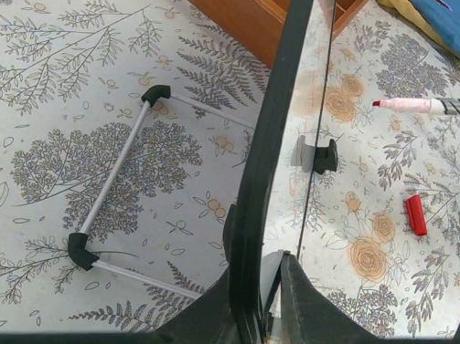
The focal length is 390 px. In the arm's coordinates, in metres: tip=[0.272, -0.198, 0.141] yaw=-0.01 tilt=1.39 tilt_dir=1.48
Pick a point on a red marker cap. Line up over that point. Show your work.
Red marker cap: at (413, 203)
Going straight down, the gripper lands at: (185, 329)
Offset right in the image ≈ 0.213 m
Offset up in the image ≈ 0.141 m
Image right, in the arm's axes = (cos(yaw), sin(yaw)) = (cos(-0.01), sin(-0.01)) = (1.000, -0.010)
Image up, in the arm's axes = (-sin(yaw), cos(yaw)) = (0.010, 1.000)
Move = offset right × image right + offset up × image up = 0.213 × (1.000, -0.010) + 0.141 × (0.010, 1.000) = (0.214, 0.139) m
Target = tip + move = (0.272, -0.198) + (0.214, 0.139) = (0.486, -0.059) m
Distance to move = √(0.214² + 0.139²) = 0.255 m
Lined up before the move (within 0.02 m)? 0.255 ≥ 0.02, so no
